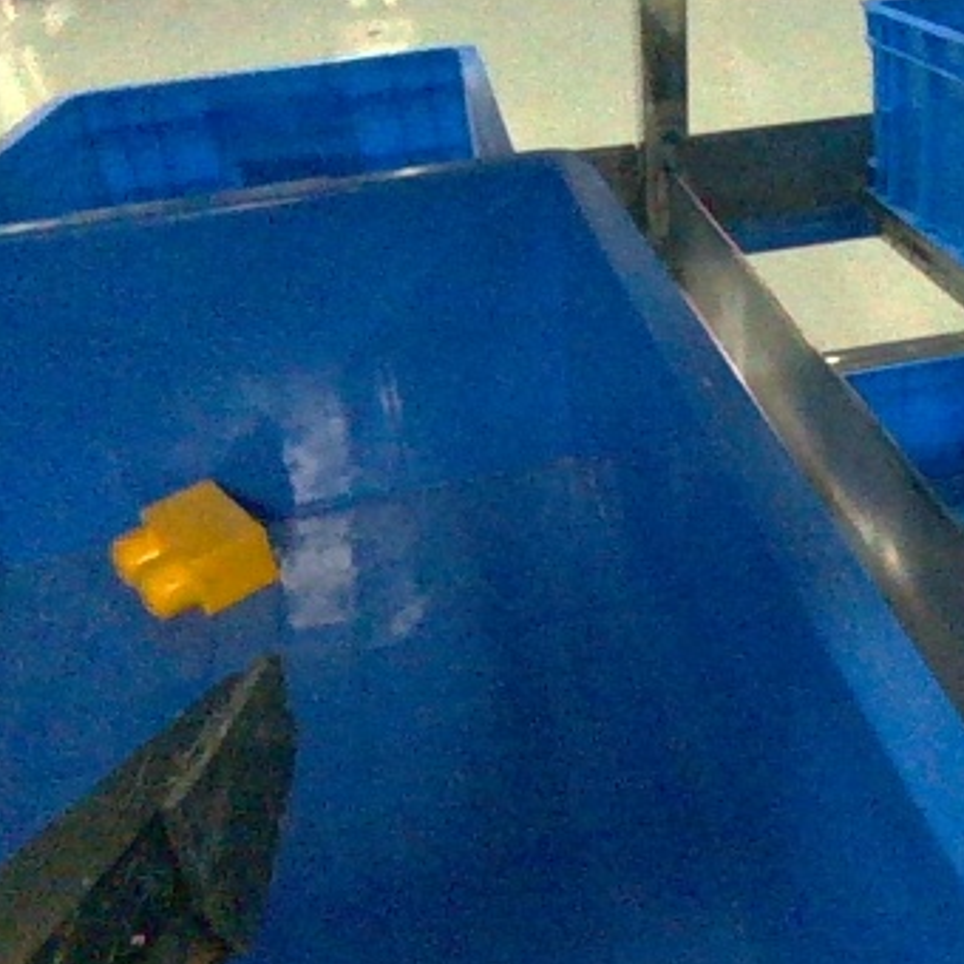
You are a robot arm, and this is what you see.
(1) Give your best guess for how wide the orange-yellow block is. (Unit: inches) Leave out the unit.
Solution: 2.4
(2) Measure the large blue bin at (344, 117) to the orange-yellow block at (199, 551), straight line. (Unit: inches) Leave out the unit.
Solution: 20.0
(3) which of the large blue bin at (344, 117) and the orange-yellow block does the camera see from farther away
Solution: large blue bin
